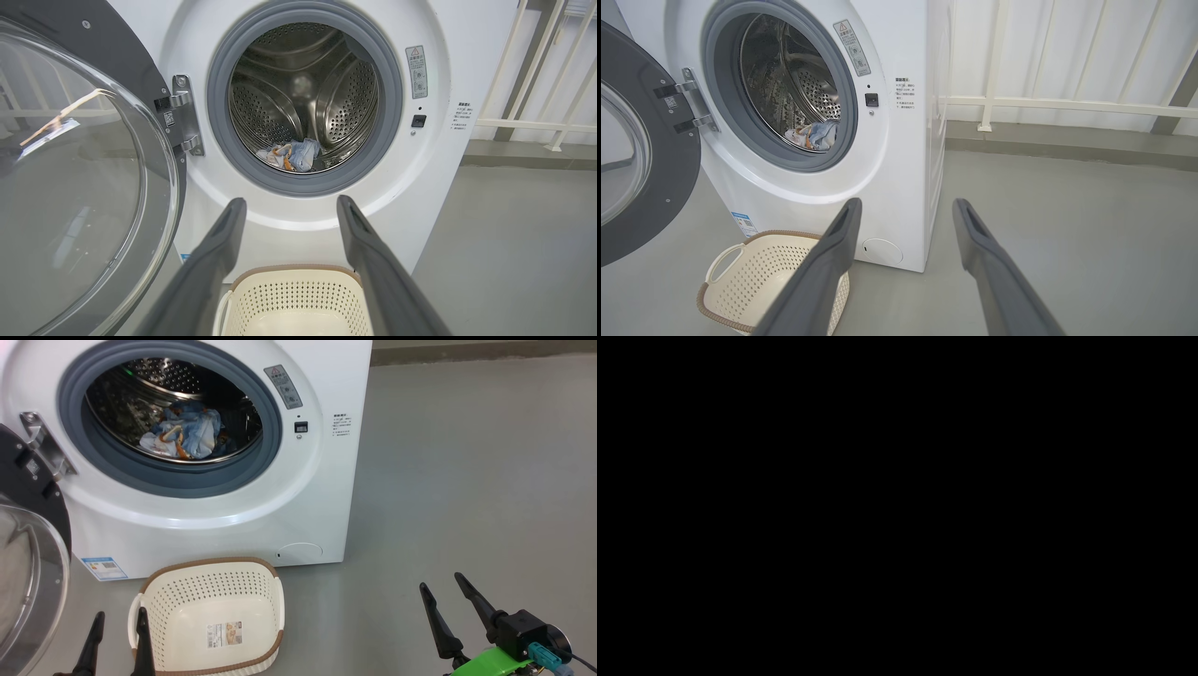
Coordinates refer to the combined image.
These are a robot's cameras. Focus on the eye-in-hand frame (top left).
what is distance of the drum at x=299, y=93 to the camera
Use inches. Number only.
27.5
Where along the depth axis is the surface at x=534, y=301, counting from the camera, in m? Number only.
0.557
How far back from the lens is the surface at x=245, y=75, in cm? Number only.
66.2
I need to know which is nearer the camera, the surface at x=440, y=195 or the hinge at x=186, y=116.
hinge at x=186, y=116
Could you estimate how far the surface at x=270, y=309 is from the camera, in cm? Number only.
53.6
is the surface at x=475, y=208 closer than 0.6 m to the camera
nope
